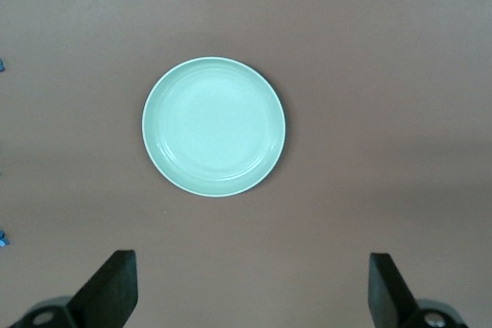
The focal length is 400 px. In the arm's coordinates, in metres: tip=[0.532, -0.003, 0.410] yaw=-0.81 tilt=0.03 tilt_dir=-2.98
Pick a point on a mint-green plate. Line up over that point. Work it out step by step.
Mint-green plate: at (213, 121)
Where the gripper would land: (277, 121)
Offset right in the image ~ -0.092 m
Offset up in the image ~ -0.001 m
Image right, in the arm's axes = (cos(yaw), sin(yaw)) = (cos(-0.81), sin(-0.81)) = (0.689, -0.724)
Image up, in the arm's axes = (-sin(yaw), cos(yaw)) = (0.724, 0.689)
Move = offset right * image right + offset up * image up = -0.092 * (0.689, -0.724) + (-0.001) * (0.724, 0.689) = (-0.064, 0.066) m
New position = tip + move = (0.532, -0.003) + (-0.064, 0.066) = (0.468, 0.063) m
Length of the move = sqrt((-0.064)**2 + 0.066**2) = 0.092 m
Lined up before moving (within 0.02 m)? 0.092 >= 0.02, so no
